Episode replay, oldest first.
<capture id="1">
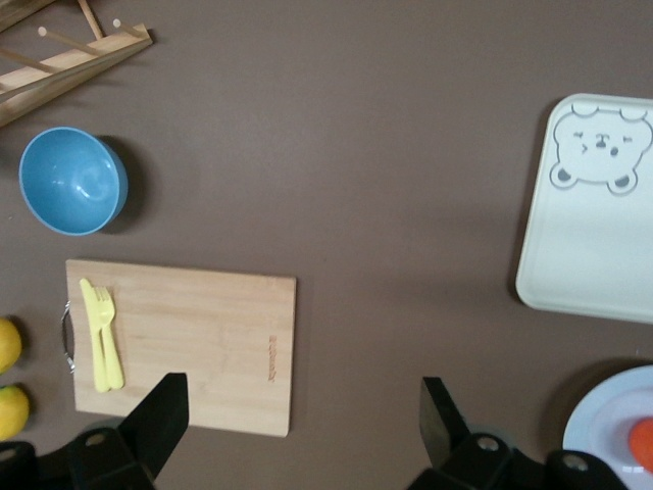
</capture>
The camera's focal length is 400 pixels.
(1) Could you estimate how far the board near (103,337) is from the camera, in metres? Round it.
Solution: 0.57 m
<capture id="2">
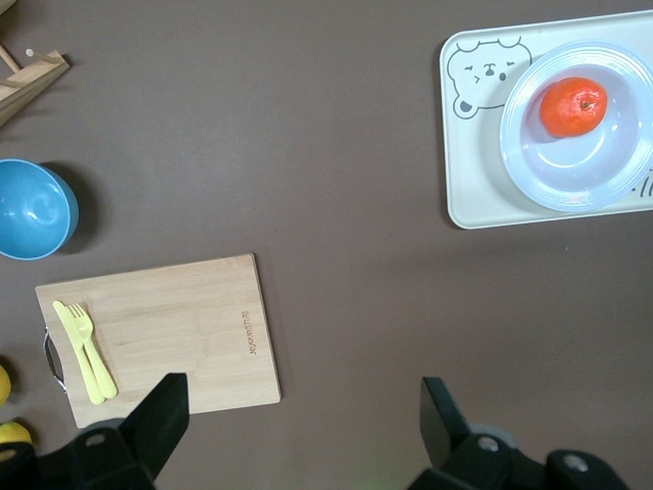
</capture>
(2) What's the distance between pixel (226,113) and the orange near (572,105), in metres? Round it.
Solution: 0.46 m
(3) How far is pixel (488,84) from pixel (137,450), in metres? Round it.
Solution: 0.59 m
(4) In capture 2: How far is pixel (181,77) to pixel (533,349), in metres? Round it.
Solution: 0.66 m
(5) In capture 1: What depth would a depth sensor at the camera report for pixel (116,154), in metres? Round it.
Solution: 0.51 m
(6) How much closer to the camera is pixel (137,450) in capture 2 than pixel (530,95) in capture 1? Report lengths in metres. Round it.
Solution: 0.37 m
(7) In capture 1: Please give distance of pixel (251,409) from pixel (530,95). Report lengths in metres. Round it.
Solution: 0.56 m
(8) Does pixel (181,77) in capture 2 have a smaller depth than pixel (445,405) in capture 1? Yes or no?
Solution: No
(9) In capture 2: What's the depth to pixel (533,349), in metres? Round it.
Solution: 0.61 m
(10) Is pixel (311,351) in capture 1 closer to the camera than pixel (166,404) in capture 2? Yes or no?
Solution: No
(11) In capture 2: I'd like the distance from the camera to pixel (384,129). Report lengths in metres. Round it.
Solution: 0.56 m
